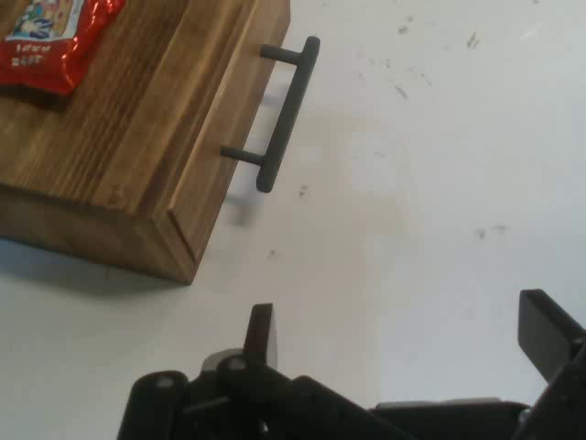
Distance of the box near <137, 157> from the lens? It's about 42.1 centimetres away.
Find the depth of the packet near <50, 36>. Depth: 43.2 centimetres.
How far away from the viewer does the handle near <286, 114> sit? Estimated at 51.8 centimetres.
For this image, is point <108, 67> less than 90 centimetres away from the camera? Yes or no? yes
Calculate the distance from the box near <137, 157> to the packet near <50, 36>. The distance is about 11.8 centimetres.
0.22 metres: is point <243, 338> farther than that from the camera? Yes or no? yes
